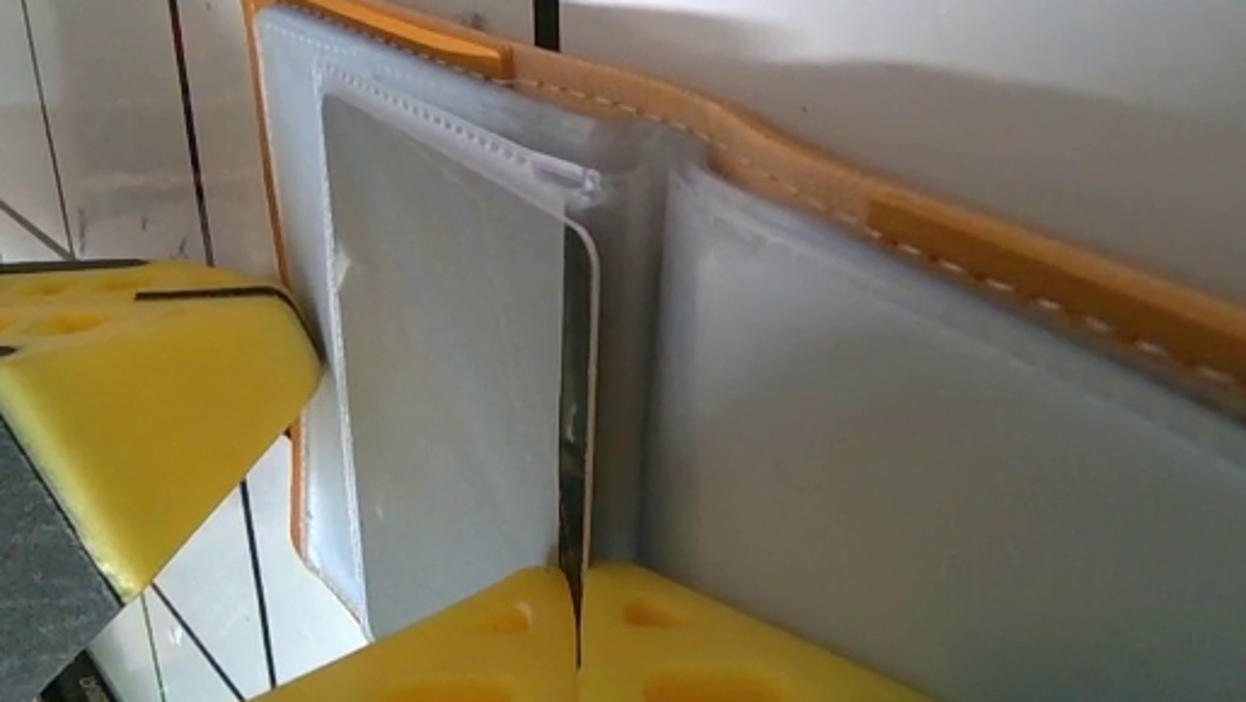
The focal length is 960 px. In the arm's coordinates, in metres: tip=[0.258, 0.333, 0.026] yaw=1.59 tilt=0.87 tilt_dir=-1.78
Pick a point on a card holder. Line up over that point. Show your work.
Card holder: at (1019, 470)
Where the gripper would land: (676, 566)
Gap right in the picture ≈ 0.038 m
Gap up in the picture ≈ 0.029 m
Picture right, in the arm's axes = (cos(yaw), sin(yaw)) = (cos(1.59), sin(1.59)) = (-0.019, 1.000)
Picture up, in the arm's axes = (-sin(yaw), cos(yaw)) = (-1.000, -0.019)
Move = gap right × picture right + gap up × picture up = 0.038 × (-0.019, 1.000) + 0.029 × (-1.000, -0.019) = (-0.030, 0.037) m
New position = tip + move = (0.258, 0.333) + (-0.030, 0.037) = (0.228, 0.370) m
Length of the move = √((-0.030)² + 0.037²) = 0.048 m
Lined up already (within 0.02 m)? 0.048 ≥ 0.02, so no
